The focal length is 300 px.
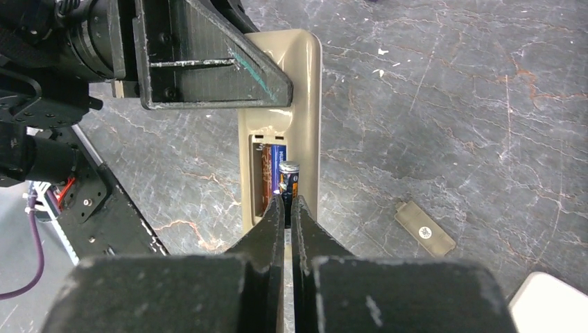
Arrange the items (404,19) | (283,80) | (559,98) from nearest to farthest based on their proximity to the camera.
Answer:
(283,80), (559,98), (404,19)

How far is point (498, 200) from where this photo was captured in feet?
0.885

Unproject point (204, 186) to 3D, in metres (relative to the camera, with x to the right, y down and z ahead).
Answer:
(-0.111, 0.025, 0.378)

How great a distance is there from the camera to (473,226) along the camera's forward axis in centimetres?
27.3

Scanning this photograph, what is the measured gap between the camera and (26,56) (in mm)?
198

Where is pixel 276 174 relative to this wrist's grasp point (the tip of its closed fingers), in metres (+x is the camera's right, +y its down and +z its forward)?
(-0.007, -0.013, 0.017)

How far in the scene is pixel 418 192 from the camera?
0.962 feet

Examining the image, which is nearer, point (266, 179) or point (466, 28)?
point (266, 179)

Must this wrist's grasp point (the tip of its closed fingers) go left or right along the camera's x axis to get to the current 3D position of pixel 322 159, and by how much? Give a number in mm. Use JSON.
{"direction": "right", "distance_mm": 34}

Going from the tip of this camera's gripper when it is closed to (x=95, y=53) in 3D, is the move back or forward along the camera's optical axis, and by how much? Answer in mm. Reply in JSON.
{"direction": "forward", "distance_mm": 40}

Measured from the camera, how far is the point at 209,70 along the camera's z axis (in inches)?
6.35

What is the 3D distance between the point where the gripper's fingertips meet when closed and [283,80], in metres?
0.059

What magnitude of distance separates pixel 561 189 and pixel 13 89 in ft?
1.461

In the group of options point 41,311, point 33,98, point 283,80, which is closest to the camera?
point 283,80

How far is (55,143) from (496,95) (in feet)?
1.825

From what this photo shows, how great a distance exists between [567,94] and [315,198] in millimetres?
263

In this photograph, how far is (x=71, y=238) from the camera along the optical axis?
434 millimetres

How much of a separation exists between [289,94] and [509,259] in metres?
0.251

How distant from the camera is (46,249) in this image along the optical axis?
0.451 m

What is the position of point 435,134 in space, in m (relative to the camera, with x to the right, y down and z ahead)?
(0.142, -0.033, 0.297)

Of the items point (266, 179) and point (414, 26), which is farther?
point (414, 26)

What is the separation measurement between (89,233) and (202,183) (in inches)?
7.71

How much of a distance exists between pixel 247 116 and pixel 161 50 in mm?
59

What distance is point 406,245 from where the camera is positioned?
28.9cm

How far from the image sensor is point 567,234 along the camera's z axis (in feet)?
0.818

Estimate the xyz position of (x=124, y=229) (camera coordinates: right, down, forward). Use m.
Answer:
(-0.229, 0.085, 0.406)
